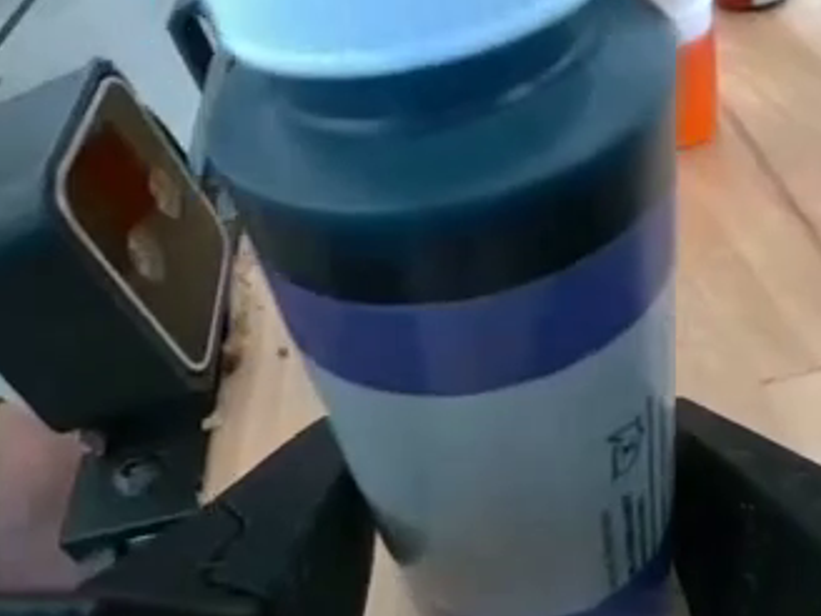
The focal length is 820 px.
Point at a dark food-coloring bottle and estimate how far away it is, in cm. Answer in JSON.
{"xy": [449, 264], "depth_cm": 5.4}
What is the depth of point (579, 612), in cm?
8.4
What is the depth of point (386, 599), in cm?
11.3
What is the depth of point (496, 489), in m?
0.07
